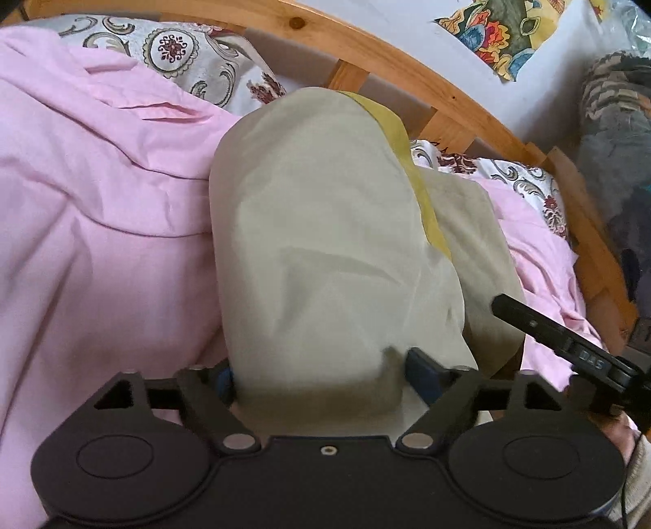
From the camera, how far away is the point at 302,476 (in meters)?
0.050

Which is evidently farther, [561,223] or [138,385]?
[561,223]

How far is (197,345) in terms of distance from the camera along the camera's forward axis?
18.2 centimetres

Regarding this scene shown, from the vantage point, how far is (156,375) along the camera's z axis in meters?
0.157

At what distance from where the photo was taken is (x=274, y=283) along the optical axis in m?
0.123

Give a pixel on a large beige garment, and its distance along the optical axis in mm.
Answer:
[326,252], 133 mm

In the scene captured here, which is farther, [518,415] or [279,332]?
[279,332]

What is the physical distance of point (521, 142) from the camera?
1.699ft

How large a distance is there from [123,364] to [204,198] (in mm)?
147

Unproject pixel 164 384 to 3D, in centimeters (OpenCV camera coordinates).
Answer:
(-5.3, 3.4, 8.4)

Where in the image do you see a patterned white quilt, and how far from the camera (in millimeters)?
[183, 57], 228 millimeters

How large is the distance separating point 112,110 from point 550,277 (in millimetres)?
598

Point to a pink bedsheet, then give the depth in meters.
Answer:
(102,224), 0.158 meters

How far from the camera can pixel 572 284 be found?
0.444 m

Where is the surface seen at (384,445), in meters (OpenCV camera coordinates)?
(0.012, 0.036, 0.059)

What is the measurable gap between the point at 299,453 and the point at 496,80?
0.694 metres

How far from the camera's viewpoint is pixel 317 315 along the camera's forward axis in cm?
12.1

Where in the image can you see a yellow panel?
(411, 171)

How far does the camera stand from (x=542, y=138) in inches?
23.30

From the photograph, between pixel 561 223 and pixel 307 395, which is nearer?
pixel 307 395

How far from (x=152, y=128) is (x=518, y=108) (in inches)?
28.05
